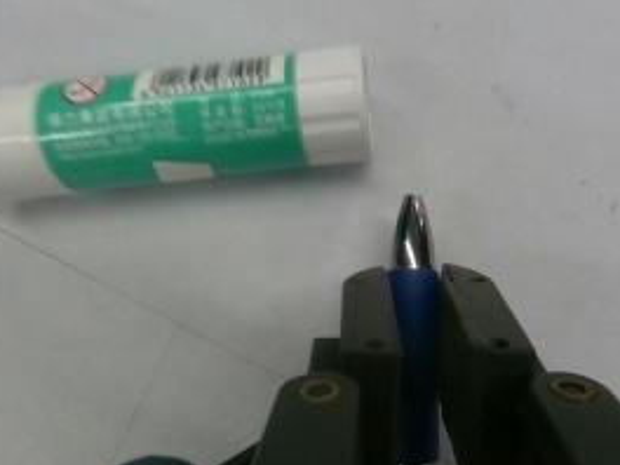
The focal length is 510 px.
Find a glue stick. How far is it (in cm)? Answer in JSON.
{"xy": [153, 116], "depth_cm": 10.8}
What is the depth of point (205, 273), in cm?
12.8
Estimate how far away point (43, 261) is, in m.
0.132
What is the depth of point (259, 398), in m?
0.123
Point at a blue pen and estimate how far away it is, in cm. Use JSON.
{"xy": [412, 322], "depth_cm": 9.2}
